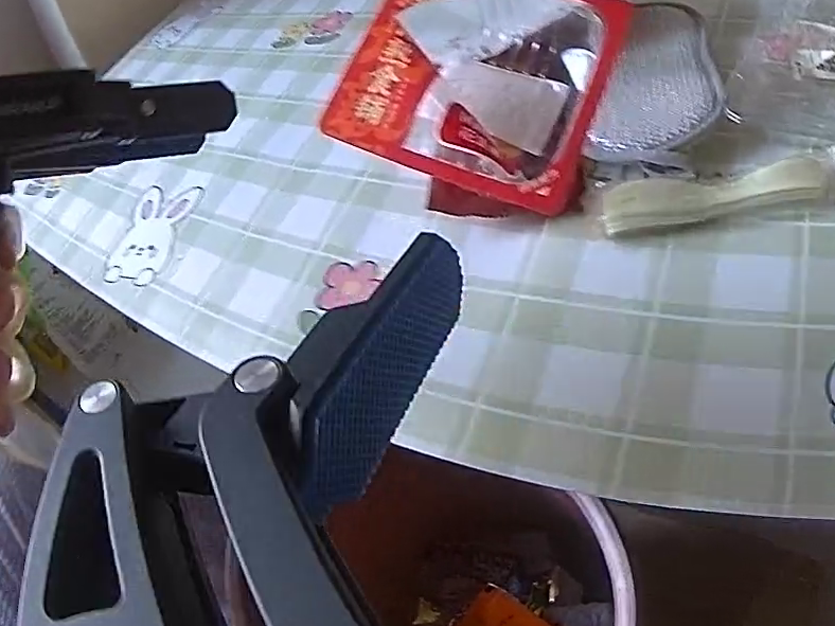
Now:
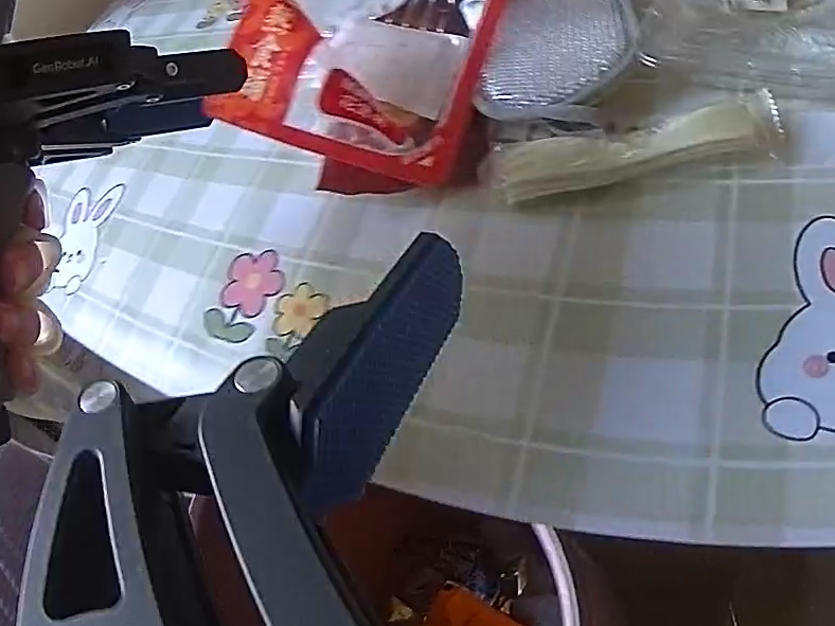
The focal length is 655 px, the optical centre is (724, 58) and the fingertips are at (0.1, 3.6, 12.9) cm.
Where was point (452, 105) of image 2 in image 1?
[566, 144]
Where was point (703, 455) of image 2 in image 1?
[782, 446]
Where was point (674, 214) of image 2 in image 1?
[754, 249]
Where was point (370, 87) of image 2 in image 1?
[482, 122]
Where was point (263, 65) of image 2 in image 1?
[381, 92]
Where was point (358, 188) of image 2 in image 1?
[466, 210]
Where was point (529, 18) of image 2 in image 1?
[622, 71]
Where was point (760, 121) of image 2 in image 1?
[829, 173]
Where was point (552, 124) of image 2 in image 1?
[647, 166]
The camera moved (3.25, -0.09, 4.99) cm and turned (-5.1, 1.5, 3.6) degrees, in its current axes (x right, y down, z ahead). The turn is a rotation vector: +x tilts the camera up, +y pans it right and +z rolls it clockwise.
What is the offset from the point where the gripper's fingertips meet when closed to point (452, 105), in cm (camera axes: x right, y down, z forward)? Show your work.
Same point in image 1: (566, 144)
Lens distortion: too large to triangulate
Depth by eye ≈ 25.8 cm
Right of the camera ≈ -11.4 cm
Down from the camera ≈ 2.0 cm
Offset = (right, down, depth) - fingertips = (-11.4, 2.0, 25.8) - (0.1, 3.6, 12.9) = (-11.5, -1.6, 12.9) cm
Would closing now pinch that exact spot? no
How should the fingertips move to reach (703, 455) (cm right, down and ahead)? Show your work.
Same point in image 1: (782, 446)
Lens distortion: noticeable, but triangulation still works here
With the camera's turn undone = (782, 446) rotated by (5.1, -1.5, -3.6) degrees = (784, 367)
Shift in y = 367 - 455 = -88 px
Pixels from centre = 367 - 58 = 309 px
Depth = (focal length · move down - pixels from centre · move ahead) / shift = (655 · (-0.09) - 309 · 4.99) / (-88) = (-58.95 - 1541.91) / (-88) = -1600.86 / (-88) = 18.2 cm
Right of the camera ≈ -0.7 cm
Down from the camera ≈ 12.8 cm
Offset = (right, down, depth) - fingertips = (-0.7, 12.8, 18.2) - (0.1, 3.6, 12.9) = (-0.8, 9.2, 5.3) cm
Would closing now pinch that exact spot? no
